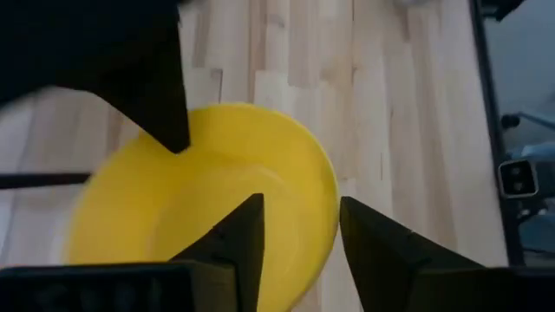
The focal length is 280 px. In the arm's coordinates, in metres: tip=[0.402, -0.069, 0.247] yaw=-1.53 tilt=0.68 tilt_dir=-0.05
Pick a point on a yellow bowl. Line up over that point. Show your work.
Yellow bowl: pixel (159, 195)
Going straight down, the gripper lands at: (293, 219)
Error right in the image ≈ -0.075 m
Error up in the image ≈ 0.013 m
Image right, in the arm's axes = (cos(yaw), sin(yaw)) = (cos(-1.53), sin(-1.53)) = (0.041, -0.999)
Image up, in the arm's axes = (-sin(yaw), cos(yaw)) = (0.999, 0.041)
Move = error right * image right + error up * image up = -0.075 * (0.041, -0.999) + 0.013 * (0.999, 0.041) = (0.010, 0.075) m
New position = tip + move = (0.402, -0.069) + (0.010, 0.075) = (0.412, 0.006) m
Length of the move = sqrt(0.010^2 + 0.075^2) = 0.076 m
Already lined up (within 0.02 m)? 0.076 >= 0.02, so no
